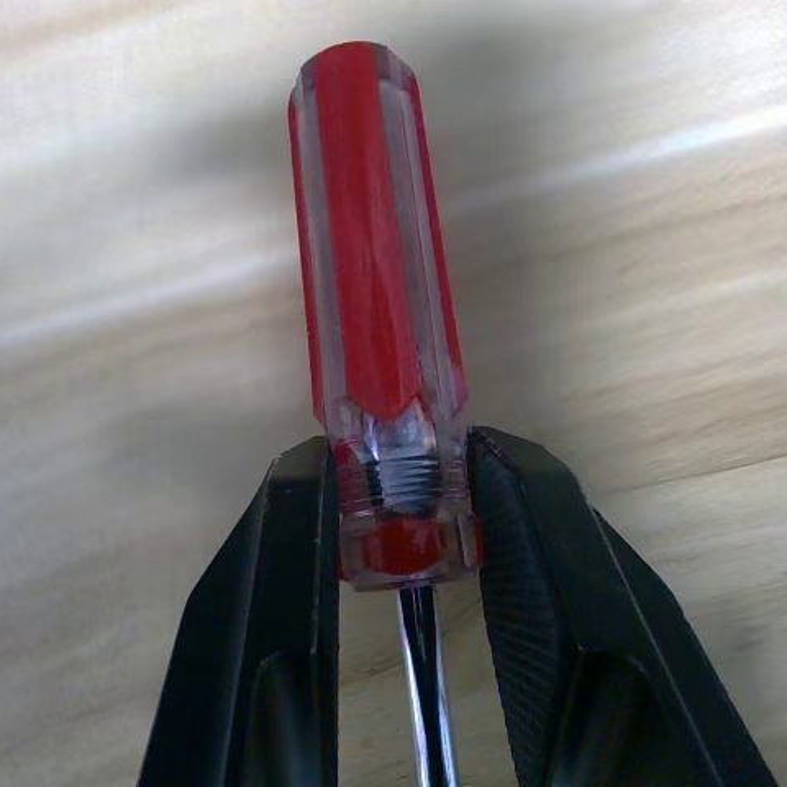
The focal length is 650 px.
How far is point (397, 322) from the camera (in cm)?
9.1
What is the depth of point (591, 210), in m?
0.113
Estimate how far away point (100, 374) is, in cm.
11.9
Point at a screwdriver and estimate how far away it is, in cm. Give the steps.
Pixel: (377, 279)
Opposite edges: (319, 422), (462, 409)
Apparent size = √((462 - 319)² + (422 - 409)²) = 144 px
Real size ≈ 2.1 cm
Depth = focal length · real size / apparent size = 650 · 2.1 / 144 = 9.5 cm
